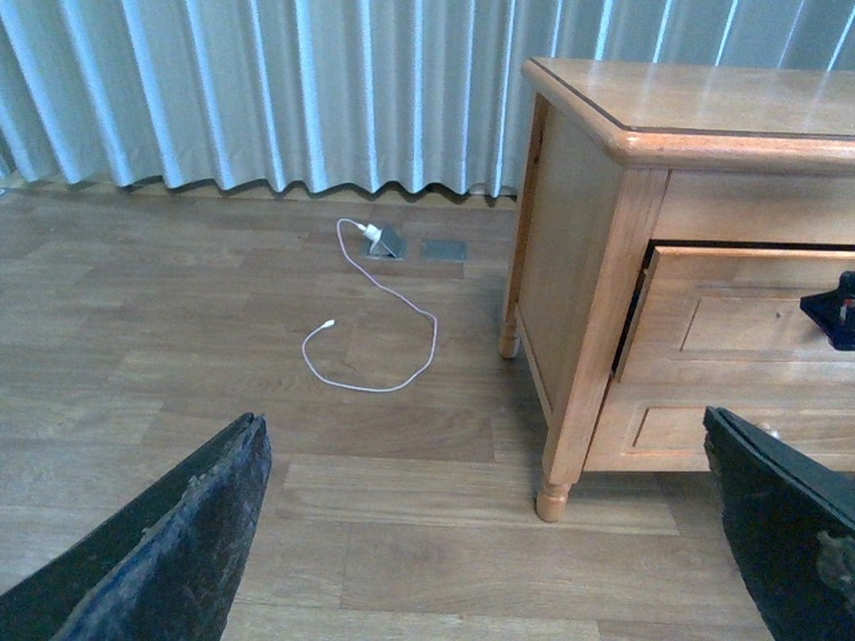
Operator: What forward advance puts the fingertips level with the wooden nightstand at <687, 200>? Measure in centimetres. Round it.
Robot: 36 centimetres along the approach axis.
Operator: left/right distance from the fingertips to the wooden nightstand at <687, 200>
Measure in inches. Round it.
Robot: 8 inches to the right, approximately.
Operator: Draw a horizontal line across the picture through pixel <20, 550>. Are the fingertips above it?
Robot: Yes.
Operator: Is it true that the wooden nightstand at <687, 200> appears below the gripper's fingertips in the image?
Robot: No.
